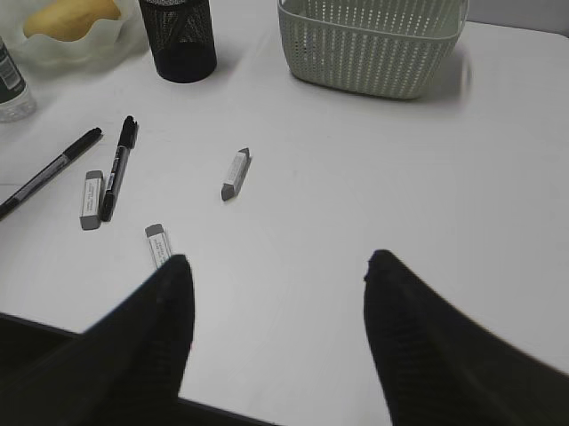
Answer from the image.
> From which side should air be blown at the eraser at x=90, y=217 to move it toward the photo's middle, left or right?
Left
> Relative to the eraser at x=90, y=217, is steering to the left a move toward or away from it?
Toward
